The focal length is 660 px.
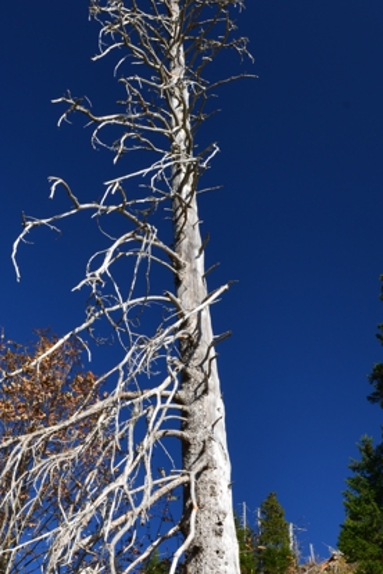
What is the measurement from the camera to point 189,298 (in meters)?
4.86

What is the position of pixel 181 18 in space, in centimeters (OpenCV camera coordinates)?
(-12, -262, 643)

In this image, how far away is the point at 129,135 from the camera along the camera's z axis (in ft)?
18.4

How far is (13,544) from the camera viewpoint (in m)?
4.41

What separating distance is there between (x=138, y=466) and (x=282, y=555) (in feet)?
62.0

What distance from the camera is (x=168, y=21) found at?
6.30m

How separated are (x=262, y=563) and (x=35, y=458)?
18770mm

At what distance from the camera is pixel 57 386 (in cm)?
674

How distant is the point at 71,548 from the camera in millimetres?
3629

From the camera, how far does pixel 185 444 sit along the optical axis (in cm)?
428

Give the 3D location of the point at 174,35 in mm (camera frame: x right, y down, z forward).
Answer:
(-180, -2389, 6254)

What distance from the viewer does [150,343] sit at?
418 cm

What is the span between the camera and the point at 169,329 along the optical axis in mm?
4486

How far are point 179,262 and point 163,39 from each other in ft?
8.32

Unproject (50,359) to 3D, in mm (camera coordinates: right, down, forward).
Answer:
(-1523, 782, 6987)

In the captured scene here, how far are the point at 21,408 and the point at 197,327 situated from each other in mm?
2695

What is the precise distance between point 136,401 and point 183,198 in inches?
73.6
